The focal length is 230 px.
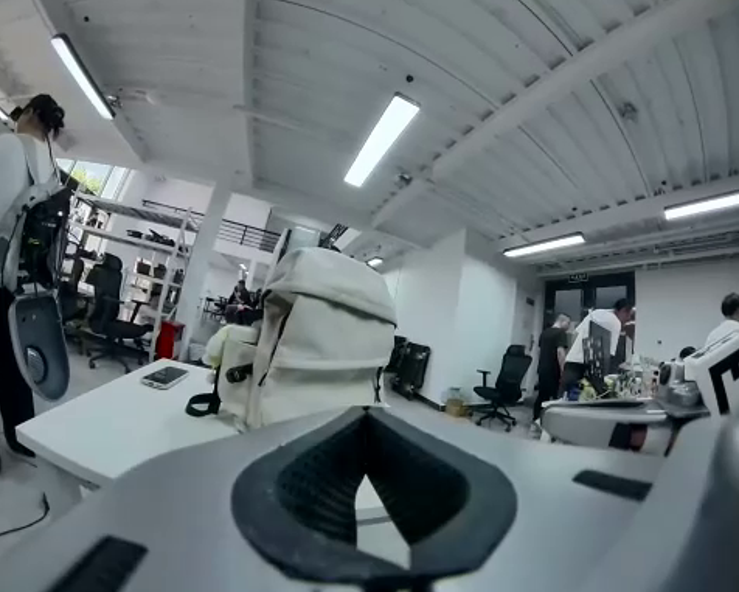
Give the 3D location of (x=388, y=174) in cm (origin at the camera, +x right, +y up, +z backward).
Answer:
(25.0, 152.8, -275.3)

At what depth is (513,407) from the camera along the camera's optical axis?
140.80 inches

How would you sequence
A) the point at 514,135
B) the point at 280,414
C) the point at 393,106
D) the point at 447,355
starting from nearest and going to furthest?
the point at 280,414 < the point at 393,106 < the point at 514,135 < the point at 447,355

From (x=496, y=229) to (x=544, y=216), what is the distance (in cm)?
78.0

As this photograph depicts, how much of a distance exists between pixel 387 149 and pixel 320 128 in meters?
0.901

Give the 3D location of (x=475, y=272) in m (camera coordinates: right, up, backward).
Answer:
(1.721, 0.377, -3.604)

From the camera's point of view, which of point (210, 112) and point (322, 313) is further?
point (210, 112)

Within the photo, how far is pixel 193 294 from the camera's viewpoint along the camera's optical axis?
274.5cm

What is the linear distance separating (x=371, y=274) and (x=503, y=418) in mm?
3508

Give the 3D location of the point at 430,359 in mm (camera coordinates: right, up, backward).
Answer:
(979, -1014, -3599)

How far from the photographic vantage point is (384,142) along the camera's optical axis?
169.6 centimetres

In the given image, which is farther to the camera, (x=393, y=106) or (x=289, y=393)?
(x=393, y=106)

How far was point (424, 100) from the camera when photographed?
159.5 cm

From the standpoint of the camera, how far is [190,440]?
30.4 centimetres

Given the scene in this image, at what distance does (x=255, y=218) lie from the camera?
4.225 m

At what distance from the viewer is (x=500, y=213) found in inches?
120.09

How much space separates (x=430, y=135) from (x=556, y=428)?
252.5 cm

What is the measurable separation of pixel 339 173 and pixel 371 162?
1074mm

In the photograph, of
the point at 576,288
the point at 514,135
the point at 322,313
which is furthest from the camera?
the point at 576,288

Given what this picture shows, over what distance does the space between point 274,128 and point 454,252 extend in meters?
3.115

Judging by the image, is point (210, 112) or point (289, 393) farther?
point (210, 112)

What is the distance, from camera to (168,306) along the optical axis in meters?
2.548

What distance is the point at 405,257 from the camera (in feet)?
15.889
